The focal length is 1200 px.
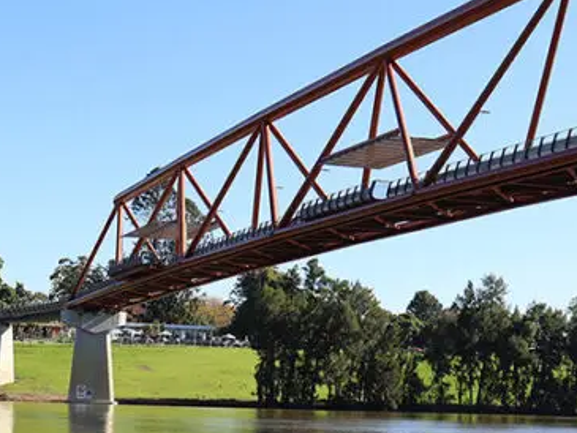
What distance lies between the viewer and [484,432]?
65.9 meters

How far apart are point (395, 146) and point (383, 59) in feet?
12.7

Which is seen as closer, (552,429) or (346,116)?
(346,116)

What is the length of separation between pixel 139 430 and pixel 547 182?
2609 cm

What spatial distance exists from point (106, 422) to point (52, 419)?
15.0 ft

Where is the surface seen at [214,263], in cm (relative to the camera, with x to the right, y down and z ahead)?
(-410, 258, 6731)

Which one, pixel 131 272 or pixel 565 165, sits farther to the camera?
pixel 131 272

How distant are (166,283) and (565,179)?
1680 inches

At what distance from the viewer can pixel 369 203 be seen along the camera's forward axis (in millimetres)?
49199

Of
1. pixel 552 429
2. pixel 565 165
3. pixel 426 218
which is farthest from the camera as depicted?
pixel 552 429

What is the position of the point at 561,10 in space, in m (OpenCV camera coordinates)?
(8.90, -6.72, 38.64)

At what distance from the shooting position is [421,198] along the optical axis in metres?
45.5

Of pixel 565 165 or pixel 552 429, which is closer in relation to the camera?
pixel 565 165

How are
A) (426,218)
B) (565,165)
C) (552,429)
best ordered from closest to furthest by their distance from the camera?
(565,165)
(426,218)
(552,429)

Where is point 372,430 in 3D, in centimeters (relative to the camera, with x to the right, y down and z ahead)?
(445, 1137, 6389)

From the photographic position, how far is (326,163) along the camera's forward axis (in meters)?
52.9

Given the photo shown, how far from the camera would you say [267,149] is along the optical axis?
61.9 m

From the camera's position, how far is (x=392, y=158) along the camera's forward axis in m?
51.3

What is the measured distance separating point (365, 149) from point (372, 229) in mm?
4444

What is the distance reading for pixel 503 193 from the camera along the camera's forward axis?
144ft

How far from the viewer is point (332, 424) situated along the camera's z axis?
2808 inches

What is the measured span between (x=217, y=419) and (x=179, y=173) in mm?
16790

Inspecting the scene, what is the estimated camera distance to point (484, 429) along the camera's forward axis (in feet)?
230
